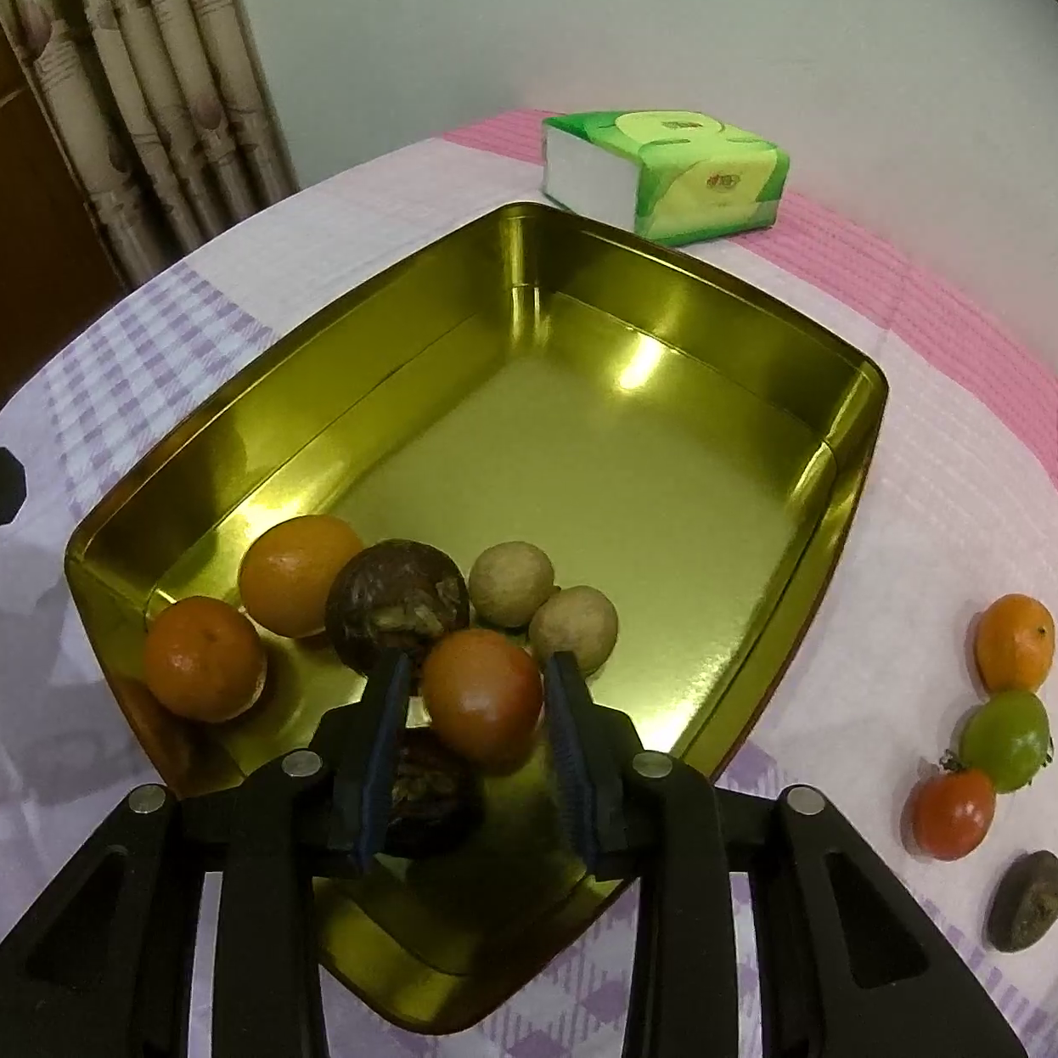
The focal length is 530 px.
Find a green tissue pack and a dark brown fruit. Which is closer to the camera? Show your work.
Green tissue pack: pixel (675, 178), depth ≈ 21.6 cm
Dark brown fruit: pixel (402, 596), depth ≈ 13.0 cm
Depths: 13.0 < 21.6
Closer to the camera: dark brown fruit
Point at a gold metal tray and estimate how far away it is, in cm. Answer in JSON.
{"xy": [566, 385], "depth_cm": 20.4}
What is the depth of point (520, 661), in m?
0.121
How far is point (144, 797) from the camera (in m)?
0.062
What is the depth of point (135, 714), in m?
0.106
